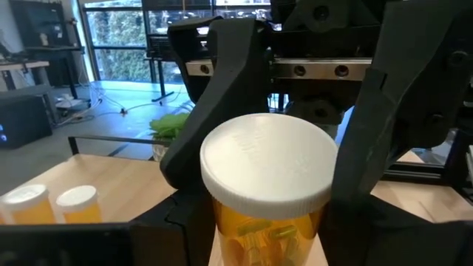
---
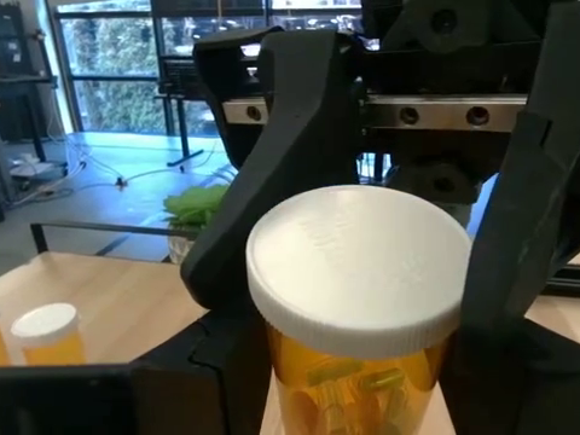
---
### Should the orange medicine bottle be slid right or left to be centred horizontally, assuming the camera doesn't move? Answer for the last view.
Right.

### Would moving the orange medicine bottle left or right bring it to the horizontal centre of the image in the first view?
Right.

